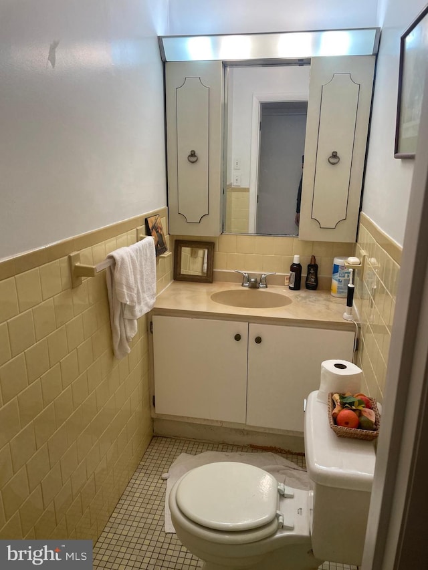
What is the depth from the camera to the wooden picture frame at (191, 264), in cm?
247.7
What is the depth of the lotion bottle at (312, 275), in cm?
235.4
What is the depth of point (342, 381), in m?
1.385
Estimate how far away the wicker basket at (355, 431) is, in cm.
120.8
